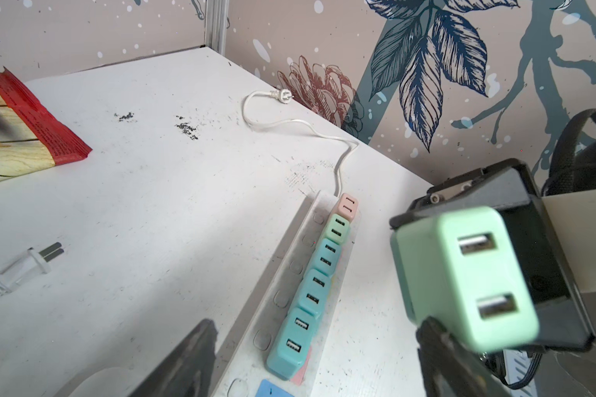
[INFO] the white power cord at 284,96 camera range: 62.2 cm
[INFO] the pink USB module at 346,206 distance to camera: 35.1 cm
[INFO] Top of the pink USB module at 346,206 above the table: 7.7 cm
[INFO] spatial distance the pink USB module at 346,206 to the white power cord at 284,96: 37.0 cm
